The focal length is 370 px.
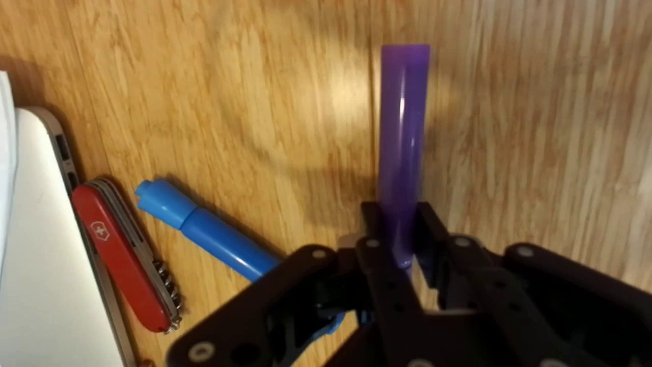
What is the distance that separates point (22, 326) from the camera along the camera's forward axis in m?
0.219

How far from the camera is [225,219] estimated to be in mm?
201

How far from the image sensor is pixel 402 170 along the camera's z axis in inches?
5.75

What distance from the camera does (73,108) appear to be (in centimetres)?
19.1

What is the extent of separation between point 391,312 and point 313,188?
10.9 cm

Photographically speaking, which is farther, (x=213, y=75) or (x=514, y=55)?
(x=213, y=75)

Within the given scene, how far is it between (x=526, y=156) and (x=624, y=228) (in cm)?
5.8

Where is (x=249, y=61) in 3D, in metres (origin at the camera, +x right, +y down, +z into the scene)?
(-0.037, -0.058, 0.175)

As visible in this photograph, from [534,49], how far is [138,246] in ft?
0.688

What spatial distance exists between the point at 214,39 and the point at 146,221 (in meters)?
0.105

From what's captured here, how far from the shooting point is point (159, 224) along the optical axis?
8.06 inches

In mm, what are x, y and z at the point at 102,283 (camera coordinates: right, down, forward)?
(-124, 53, 205)

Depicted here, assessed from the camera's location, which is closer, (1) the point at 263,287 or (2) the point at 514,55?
(1) the point at 263,287

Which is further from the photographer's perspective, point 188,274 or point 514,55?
point 188,274

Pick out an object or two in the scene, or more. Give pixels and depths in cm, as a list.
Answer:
- silver laptop (41, 244): 20.0 cm

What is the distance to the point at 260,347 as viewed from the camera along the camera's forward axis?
0.279 ft

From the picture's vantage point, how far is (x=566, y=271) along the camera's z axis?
10.9 cm

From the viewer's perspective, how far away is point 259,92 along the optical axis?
0.586ft
